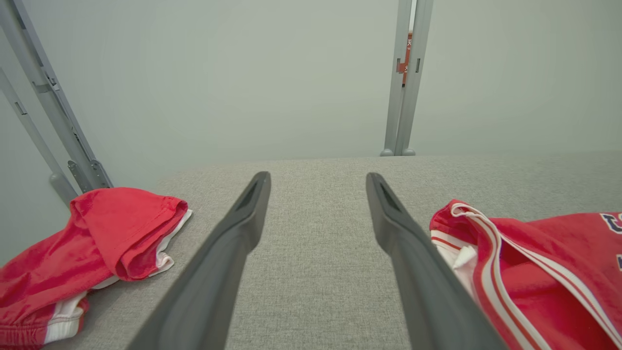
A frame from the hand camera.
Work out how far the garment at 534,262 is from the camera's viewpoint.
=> 17.5 centimetres.
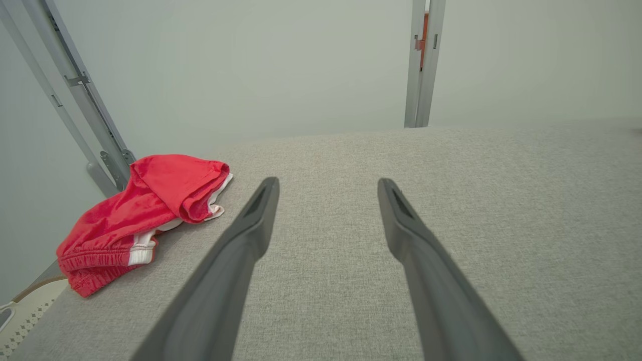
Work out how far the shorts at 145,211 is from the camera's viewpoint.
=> 27.0 centimetres.
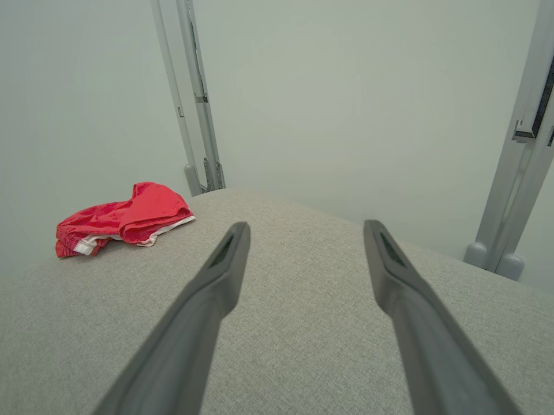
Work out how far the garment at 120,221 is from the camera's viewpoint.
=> 46.0 centimetres.
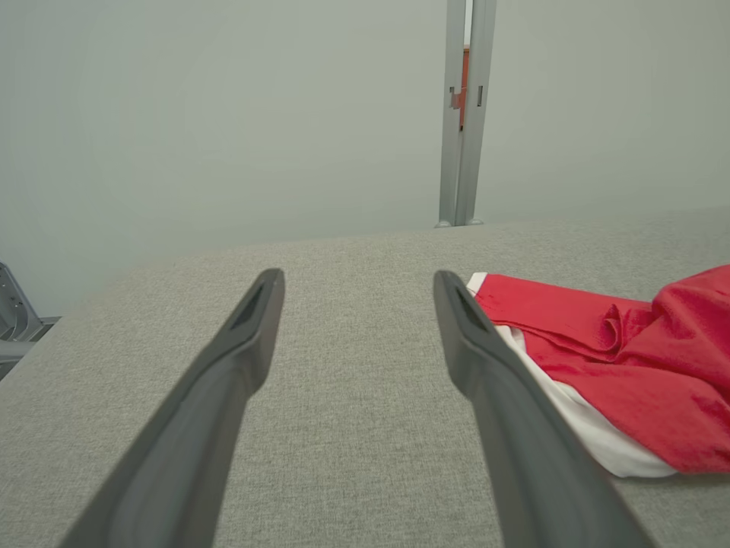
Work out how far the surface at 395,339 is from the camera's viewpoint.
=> 29.2 centimetres.
